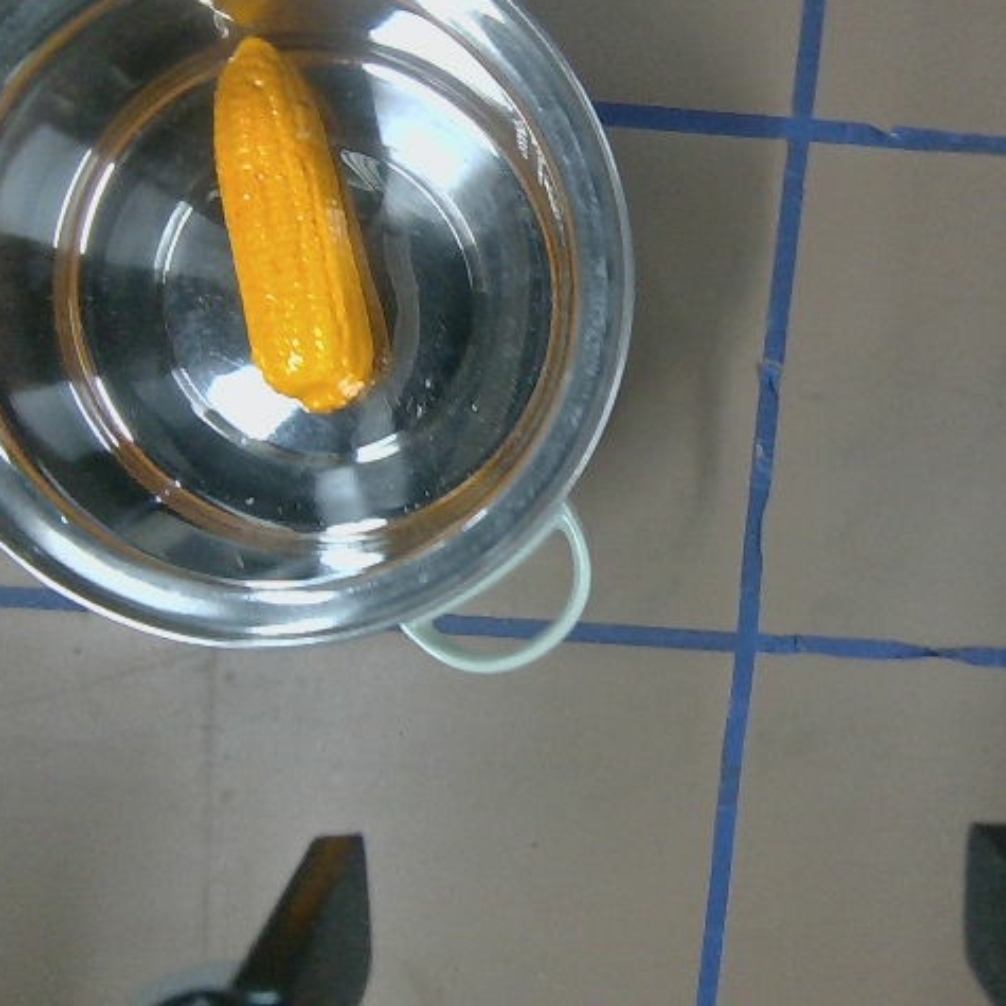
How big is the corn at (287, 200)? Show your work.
Real size: about 13.6 cm
Endpoints: (251, 38), (334, 410)
Apparent size = sqrt((334 - 251)^2 + (410 - 38)^2) = 381 px
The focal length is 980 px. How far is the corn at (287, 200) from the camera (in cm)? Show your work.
Depth = focal length * real size / apparent size = 980 * 13.6 / 381 = 35.0 cm
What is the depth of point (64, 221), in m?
0.363
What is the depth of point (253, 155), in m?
0.342
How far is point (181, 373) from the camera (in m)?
0.410
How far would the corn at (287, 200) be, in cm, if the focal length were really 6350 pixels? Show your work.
Depth = focal length * real size / apparent size = 6350 * 13.6 / 381 = 226.7 cm
